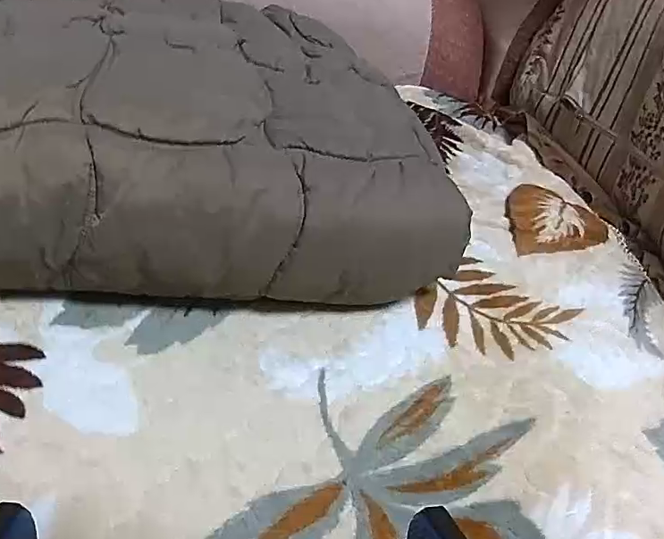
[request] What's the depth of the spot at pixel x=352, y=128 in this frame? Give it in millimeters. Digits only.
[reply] 304
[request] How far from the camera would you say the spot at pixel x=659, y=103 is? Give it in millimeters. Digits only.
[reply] 494
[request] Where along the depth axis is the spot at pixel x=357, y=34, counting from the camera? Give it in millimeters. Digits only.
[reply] 645
